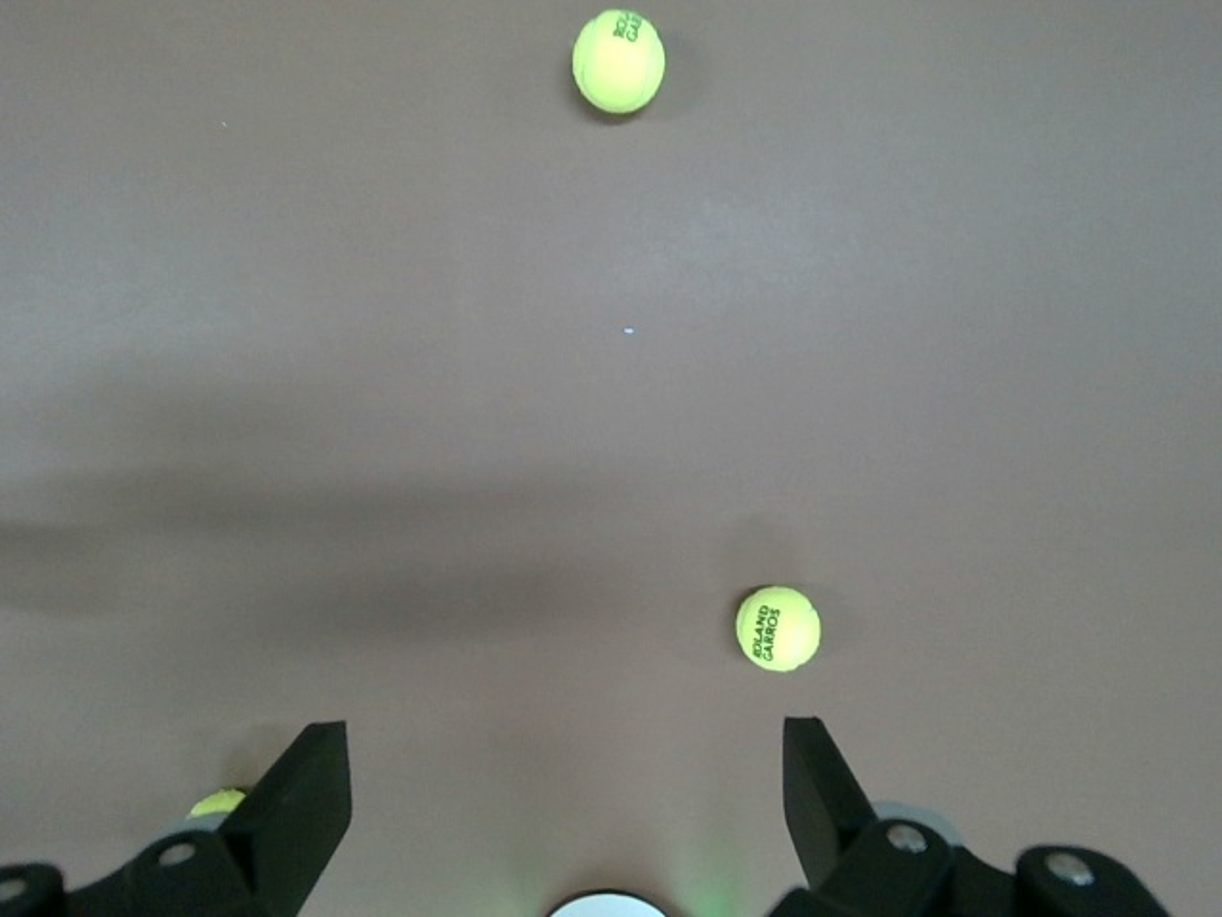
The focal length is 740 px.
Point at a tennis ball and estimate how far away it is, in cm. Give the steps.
Position in the image: (617, 52)
Opposite edges: (573, 62), (663, 62)
Apparent size = 663 - 573 = 90 px
Real size ~ 6.6 cm
Depth = focal length * real size / apparent size = 740 * 6.6 / 90 = 54.3 cm
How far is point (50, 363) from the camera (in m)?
0.622
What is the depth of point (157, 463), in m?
0.635
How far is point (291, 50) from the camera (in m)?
0.581
